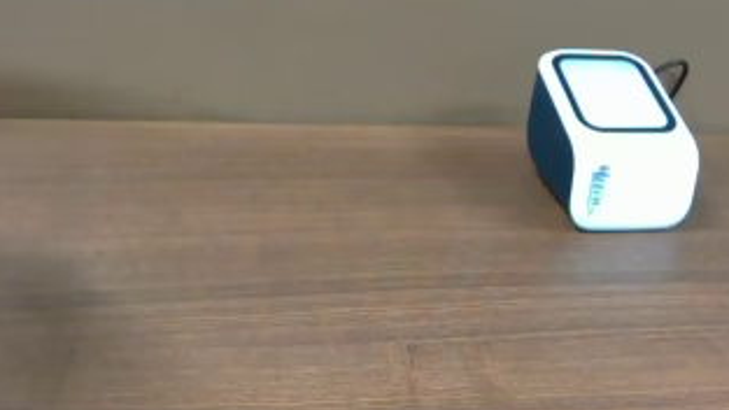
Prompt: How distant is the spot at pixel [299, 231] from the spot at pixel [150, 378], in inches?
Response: 5.9 inches.

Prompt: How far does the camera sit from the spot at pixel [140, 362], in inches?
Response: 14.3 inches.

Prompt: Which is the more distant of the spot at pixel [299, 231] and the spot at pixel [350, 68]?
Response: The spot at pixel [350, 68].

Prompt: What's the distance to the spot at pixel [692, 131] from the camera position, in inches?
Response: 26.8 inches.

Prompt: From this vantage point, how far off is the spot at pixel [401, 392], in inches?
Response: 14.1 inches.

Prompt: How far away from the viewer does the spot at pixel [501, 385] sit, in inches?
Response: 14.4 inches.

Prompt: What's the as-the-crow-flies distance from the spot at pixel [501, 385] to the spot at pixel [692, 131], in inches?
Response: 16.5 inches.

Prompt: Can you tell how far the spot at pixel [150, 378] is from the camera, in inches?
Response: 13.9 inches.

